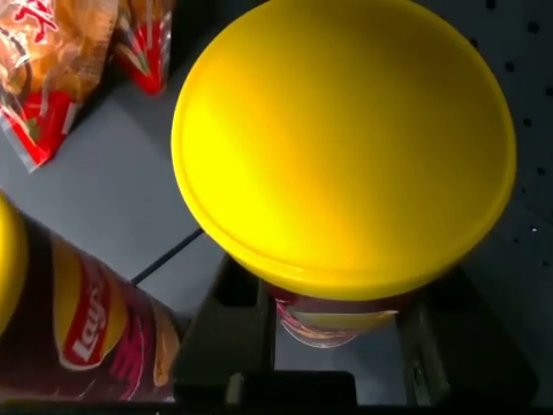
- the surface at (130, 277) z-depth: 311 millimeters.
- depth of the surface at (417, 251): 61 millimeters.
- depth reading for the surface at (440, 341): 74 millimeters.
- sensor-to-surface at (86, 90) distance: 370 millimeters.
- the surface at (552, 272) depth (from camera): 270 millimeters.
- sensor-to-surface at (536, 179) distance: 241 millimeters.
